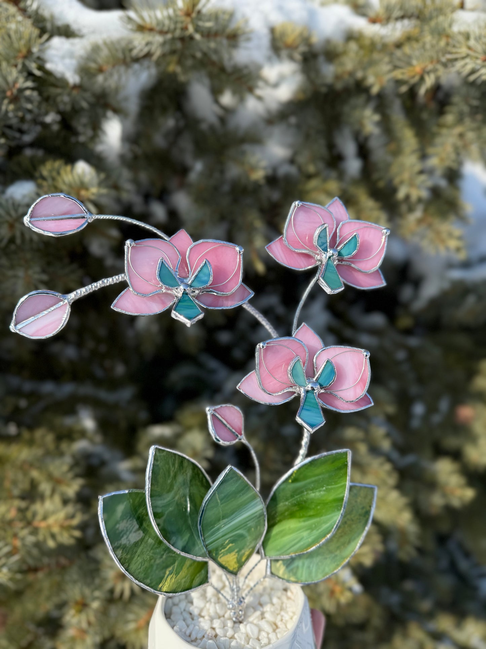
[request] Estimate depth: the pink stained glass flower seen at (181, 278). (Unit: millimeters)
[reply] 452 millimeters
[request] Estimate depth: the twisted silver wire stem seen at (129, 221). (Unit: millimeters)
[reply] 455 millimeters
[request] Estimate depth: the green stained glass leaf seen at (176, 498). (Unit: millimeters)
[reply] 466 millimeters
